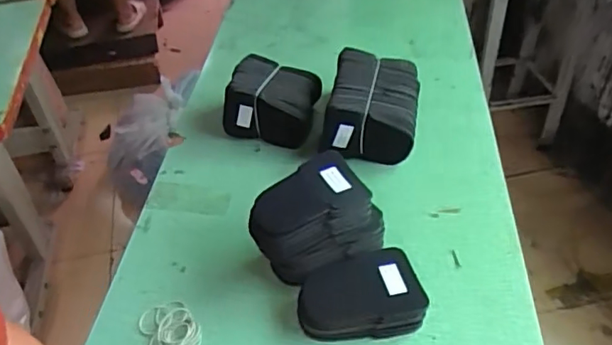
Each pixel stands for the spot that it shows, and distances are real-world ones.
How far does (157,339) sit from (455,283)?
14.51 inches

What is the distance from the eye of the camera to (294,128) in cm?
85.4

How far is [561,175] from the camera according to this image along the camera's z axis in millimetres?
1774

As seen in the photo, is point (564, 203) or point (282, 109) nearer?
point (282, 109)

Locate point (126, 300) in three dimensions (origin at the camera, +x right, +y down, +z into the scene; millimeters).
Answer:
(-224, 160, 674)

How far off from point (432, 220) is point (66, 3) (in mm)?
1972

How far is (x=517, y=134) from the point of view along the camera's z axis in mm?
1911

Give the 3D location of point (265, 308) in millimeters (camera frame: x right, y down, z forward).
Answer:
(-49, 165, 663)

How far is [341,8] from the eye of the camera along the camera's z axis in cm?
116.0

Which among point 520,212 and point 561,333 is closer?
point 561,333

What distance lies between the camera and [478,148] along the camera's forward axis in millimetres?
863

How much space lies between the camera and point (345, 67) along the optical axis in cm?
87.1

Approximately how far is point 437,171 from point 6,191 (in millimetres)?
1155

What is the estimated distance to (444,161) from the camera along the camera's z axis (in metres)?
0.849

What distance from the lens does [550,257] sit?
5.280 ft

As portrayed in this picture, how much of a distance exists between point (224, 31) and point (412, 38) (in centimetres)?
39.8

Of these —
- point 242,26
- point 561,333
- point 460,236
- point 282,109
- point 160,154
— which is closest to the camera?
point 460,236

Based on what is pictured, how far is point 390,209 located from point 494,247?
14.3 centimetres

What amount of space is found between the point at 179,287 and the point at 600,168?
148.8cm

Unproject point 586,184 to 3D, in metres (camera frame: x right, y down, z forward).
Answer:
(0.872, 0.037, 1.736)

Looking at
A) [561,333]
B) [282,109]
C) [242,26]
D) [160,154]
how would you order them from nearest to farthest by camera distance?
[282,109] → [242,26] → [561,333] → [160,154]

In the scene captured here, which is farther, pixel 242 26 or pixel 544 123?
pixel 544 123

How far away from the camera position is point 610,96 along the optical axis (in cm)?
169.6
